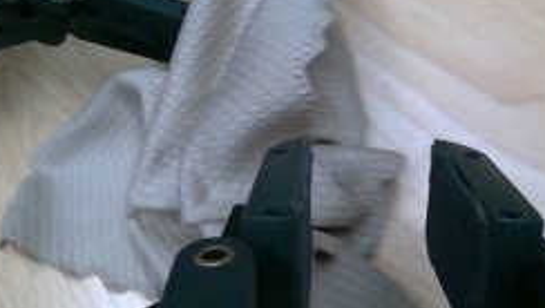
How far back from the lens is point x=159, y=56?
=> I'd say 6.9 inches.
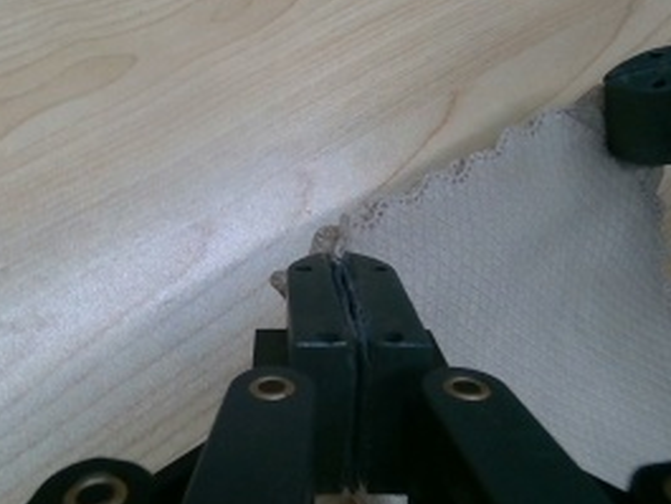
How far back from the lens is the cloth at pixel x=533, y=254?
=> I'd say 6.0 inches.
